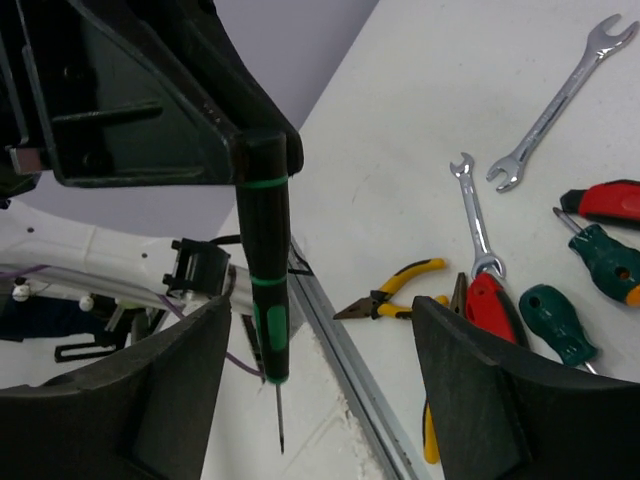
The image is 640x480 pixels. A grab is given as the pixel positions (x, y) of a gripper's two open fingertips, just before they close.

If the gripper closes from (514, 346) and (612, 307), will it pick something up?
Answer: No

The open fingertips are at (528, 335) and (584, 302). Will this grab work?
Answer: Yes

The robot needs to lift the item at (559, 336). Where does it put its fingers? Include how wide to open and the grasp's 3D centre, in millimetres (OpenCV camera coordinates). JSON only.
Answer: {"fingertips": [[540, 283], [594, 379]], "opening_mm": 75, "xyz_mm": [172, 61, 279]}

